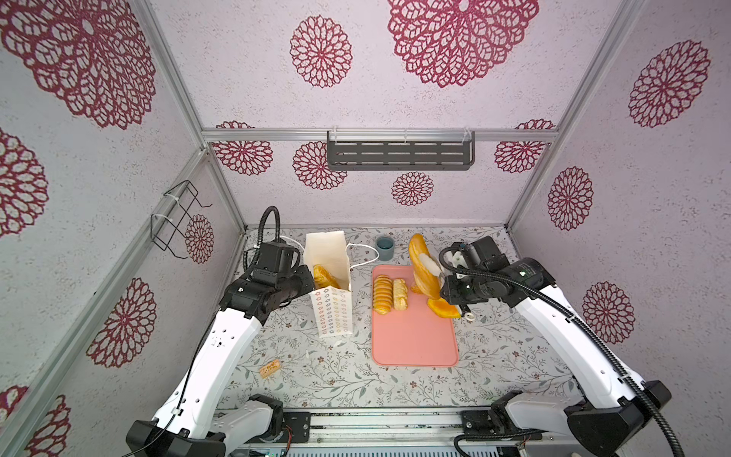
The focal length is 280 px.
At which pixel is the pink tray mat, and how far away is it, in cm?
(413, 335), 89.7 cm
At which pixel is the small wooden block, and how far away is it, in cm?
(275, 366), 84.6 cm
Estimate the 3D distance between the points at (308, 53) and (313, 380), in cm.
93.1
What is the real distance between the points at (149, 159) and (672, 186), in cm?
125.1
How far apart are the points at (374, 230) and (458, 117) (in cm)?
53.6
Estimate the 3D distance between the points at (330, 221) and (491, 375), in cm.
84.8
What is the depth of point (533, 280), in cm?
47.4
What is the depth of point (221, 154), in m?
1.015
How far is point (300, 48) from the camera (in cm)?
77.5
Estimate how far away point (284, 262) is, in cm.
56.1
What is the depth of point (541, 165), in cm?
103.5
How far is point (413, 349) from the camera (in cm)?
87.6
